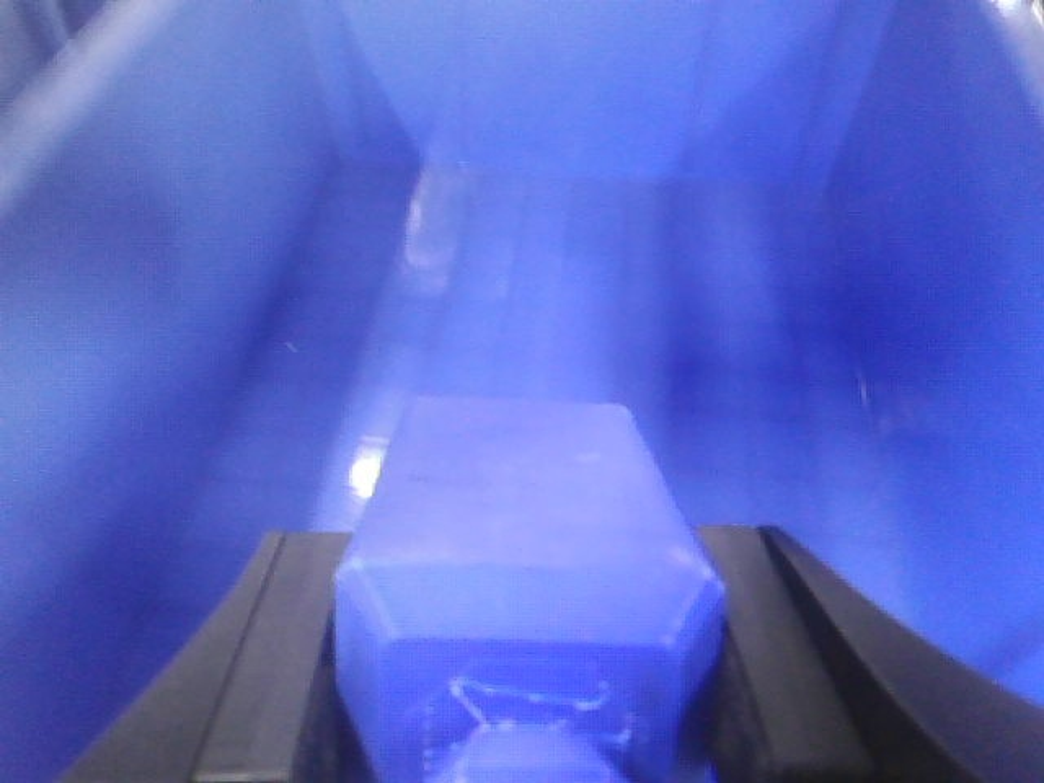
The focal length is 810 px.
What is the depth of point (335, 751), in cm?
8.2
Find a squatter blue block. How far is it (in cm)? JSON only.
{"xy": [530, 594], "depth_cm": 8.0}
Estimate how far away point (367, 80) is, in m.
0.47
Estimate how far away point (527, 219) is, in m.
0.48
